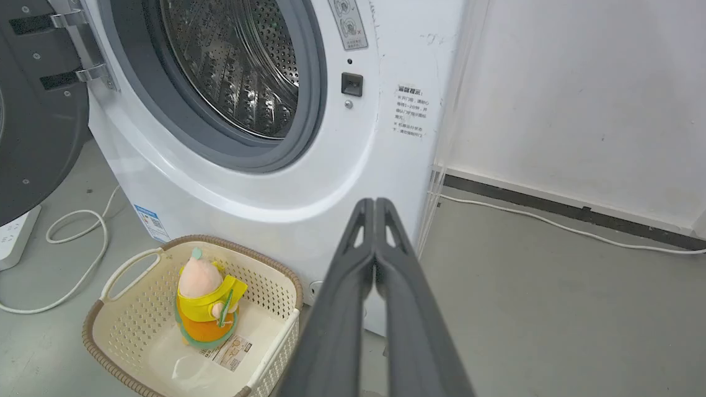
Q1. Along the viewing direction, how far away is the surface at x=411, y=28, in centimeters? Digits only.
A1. 23.7

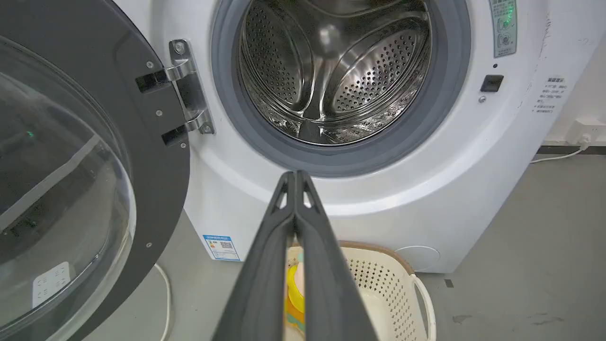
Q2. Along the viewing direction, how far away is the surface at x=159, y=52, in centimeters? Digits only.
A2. 30.2

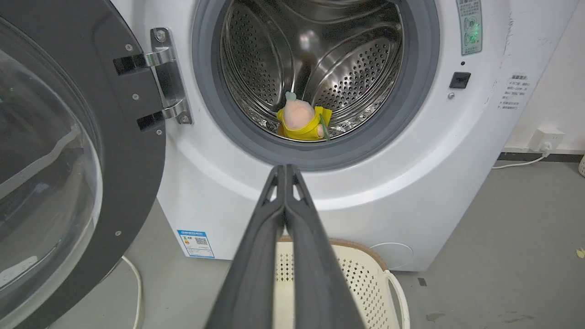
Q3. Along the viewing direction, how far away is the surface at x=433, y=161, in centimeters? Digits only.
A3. 35.7

